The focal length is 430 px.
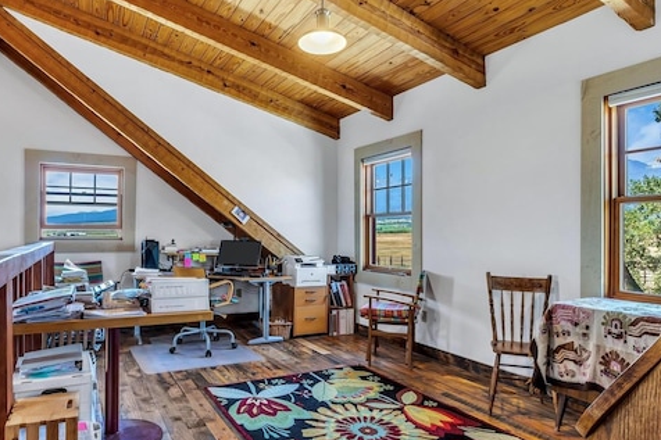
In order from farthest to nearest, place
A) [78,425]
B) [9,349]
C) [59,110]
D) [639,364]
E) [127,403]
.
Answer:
1. [59,110]
2. [127,403]
3. [78,425]
4. [9,349]
5. [639,364]

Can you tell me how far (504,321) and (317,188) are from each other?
9.44 feet

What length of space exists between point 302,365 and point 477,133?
8.51 feet

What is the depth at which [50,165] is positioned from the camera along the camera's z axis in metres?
4.75

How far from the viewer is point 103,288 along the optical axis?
11.5 ft

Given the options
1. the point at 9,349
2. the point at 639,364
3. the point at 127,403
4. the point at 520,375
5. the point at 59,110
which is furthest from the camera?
the point at 59,110

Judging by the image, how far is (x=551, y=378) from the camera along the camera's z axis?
2757 mm

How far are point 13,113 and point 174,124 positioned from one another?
1921 mm

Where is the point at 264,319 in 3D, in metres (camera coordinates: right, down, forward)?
(-0.75, 1.13, 4.74)

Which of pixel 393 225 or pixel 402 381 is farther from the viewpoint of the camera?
pixel 393 225

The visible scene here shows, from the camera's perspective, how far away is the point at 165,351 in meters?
4.19

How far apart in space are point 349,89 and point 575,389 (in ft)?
10.8

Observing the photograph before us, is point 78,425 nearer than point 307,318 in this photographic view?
Yes

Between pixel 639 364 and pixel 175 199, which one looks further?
pixel 175 199

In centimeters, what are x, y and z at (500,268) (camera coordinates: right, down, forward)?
(139, 41, 366)

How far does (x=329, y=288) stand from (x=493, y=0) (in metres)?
3.32

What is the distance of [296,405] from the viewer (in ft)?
9.70

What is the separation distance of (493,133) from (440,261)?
1245 millimetres

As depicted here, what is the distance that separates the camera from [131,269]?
4.99 meters

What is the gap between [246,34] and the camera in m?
3.82

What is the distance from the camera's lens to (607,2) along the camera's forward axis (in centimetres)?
270

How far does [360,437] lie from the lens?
8.29 ft

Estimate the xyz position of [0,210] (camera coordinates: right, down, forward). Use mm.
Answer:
(-3680, -109, 4443)
